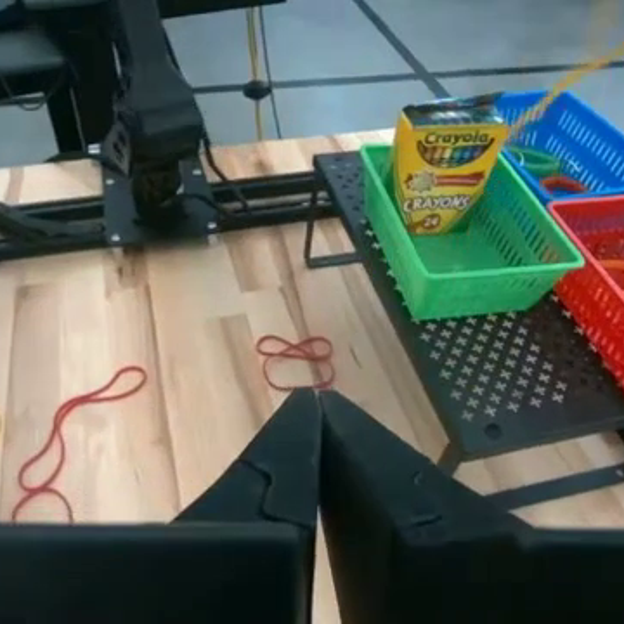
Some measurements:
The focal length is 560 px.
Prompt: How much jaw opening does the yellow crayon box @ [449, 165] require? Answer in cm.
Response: 7.5 centimeters.

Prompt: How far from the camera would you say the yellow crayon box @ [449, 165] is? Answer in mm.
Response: 406 millimeters.

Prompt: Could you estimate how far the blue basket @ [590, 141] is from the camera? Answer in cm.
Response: 48.4 centimeters.

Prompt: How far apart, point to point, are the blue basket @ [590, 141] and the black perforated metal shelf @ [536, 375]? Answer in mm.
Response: 248 millimeters.

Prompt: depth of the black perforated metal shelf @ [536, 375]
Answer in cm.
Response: 36.5 centimeters.

